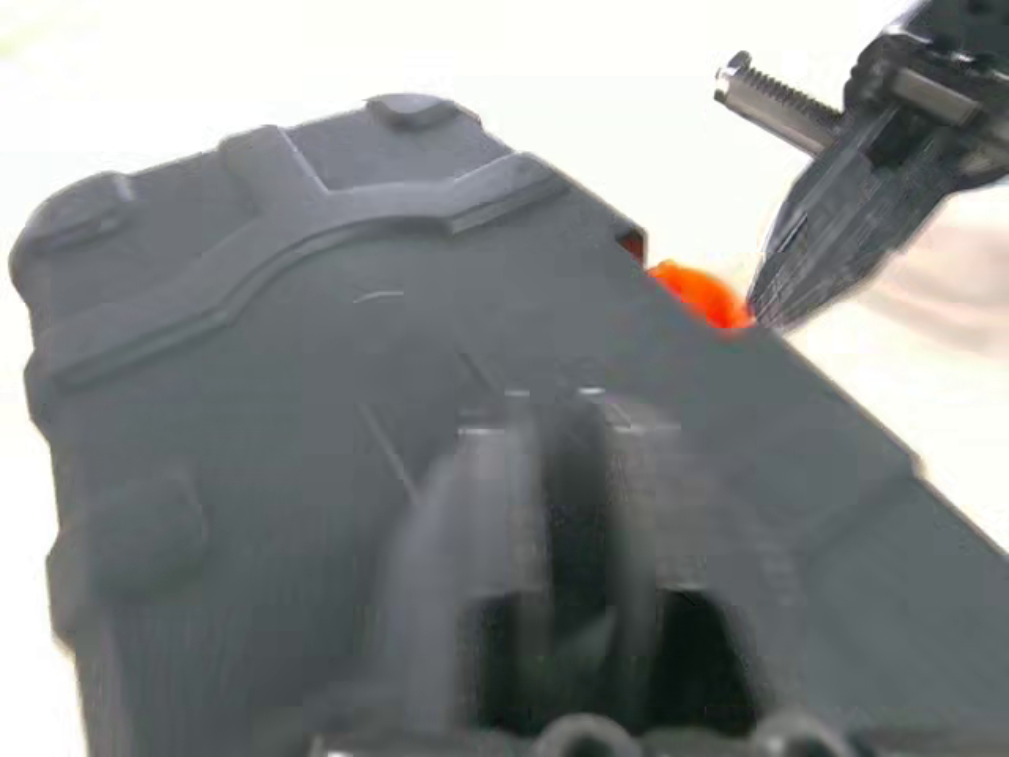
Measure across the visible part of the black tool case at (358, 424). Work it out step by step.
Actual size ≈ 14.7 cm
Edge pixels: (45, 434), (858, 410)
Size in the image = √((858 − 45)² + (434 − 410)²) = 813 px
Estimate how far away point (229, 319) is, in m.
0.129
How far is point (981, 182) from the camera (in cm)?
15.5
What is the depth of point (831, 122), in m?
0.173
